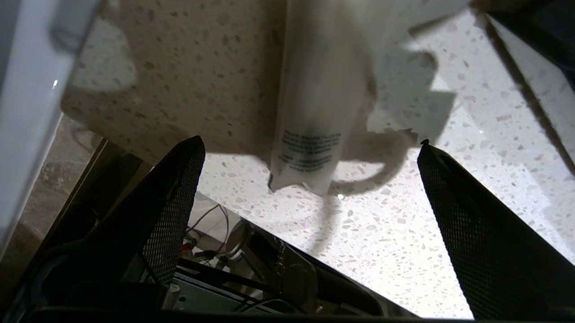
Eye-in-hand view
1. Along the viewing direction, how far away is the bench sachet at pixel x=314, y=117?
Approximately 11 cm
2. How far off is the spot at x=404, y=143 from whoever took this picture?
Approximately 14 cm
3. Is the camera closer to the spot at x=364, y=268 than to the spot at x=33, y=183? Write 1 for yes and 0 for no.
1
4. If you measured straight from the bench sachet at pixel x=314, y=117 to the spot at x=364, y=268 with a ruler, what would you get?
Approximately 14 cm
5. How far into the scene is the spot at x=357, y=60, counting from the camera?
Approximately 11 cm
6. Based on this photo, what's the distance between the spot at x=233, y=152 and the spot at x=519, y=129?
Approximately 13 cm
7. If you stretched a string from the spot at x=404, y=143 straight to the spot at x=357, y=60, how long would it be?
Approximately 5 cm
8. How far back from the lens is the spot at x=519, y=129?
Approximately 13 cm
